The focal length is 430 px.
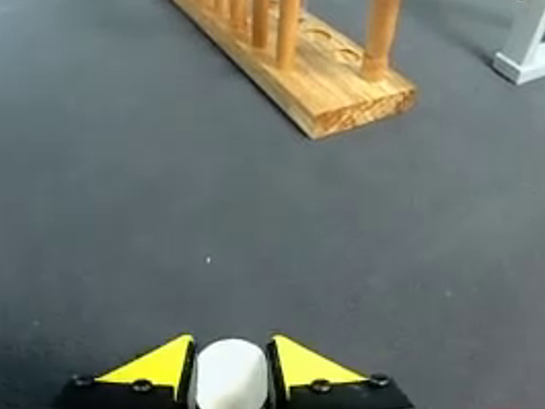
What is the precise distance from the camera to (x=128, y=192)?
0.580ft

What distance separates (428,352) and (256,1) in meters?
0.196

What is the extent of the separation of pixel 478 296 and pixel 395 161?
78 mm

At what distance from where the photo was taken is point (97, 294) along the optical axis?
0.466 ft

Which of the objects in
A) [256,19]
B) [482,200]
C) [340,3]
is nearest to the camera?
[482,200]

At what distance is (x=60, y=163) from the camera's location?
0.187 meters

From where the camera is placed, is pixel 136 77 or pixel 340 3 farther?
pixel 340 3

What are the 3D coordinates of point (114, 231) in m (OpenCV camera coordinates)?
(-0.062, 0.011, 0.162)

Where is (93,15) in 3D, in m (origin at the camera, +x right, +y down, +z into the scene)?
(-0.147, -0.158, 0.315)

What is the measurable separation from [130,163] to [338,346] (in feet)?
0.396

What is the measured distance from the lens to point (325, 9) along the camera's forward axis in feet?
1.089

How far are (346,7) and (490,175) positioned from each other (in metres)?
0.215

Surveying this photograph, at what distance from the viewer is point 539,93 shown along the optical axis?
0.850 ft

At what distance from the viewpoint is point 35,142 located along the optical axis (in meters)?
0.197

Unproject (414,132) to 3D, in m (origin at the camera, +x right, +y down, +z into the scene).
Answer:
(0.074, -0.037, 0.215)

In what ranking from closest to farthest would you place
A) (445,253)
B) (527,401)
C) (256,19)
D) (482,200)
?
(527,401) → (445,253) → (482,200) → (256,19)

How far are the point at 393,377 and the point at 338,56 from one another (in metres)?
0.182

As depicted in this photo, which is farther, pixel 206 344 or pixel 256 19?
pixel 256 19

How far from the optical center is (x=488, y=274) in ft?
0.509

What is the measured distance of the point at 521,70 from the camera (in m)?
0.257

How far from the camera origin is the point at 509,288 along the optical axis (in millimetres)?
150

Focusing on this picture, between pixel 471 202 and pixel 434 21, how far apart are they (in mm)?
219
